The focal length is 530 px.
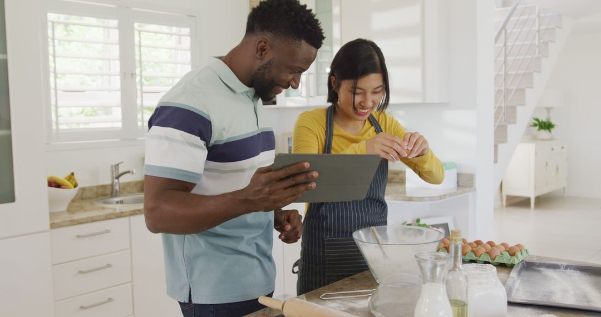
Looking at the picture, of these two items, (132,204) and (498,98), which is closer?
(132,204)

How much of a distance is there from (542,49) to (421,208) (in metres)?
3.14

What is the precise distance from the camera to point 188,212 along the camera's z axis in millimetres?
1162

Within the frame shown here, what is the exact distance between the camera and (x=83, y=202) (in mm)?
3268

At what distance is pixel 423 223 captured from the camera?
3.17 m

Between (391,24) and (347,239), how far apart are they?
1.87 meters

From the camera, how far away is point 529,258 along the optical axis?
1565 mm

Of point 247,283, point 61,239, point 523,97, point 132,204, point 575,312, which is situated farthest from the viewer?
point 523,97

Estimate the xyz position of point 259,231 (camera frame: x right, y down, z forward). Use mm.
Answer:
(-114, 199, 1453)

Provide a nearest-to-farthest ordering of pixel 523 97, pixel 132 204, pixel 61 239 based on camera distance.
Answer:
pixel 61 239, pixel 132 204, pixel 523 97

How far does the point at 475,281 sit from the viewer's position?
1128 mm

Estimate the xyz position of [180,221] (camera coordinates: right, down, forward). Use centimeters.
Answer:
(-27, 14, 117)

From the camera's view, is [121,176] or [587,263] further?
[121,176]

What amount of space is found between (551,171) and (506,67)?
3.16 m

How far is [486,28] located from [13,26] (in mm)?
2602

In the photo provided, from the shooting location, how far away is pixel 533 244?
5305mm

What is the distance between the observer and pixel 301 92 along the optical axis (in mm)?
3846

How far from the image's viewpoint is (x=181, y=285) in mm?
1392

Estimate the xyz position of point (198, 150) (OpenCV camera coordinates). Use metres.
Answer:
(-0.23, -0.02, 1.21)

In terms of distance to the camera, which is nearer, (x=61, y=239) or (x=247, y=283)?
(x=247, y=283)

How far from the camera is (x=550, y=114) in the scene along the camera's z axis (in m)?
8.26

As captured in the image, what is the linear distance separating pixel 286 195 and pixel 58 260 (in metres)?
1.95

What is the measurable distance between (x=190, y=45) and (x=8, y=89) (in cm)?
166
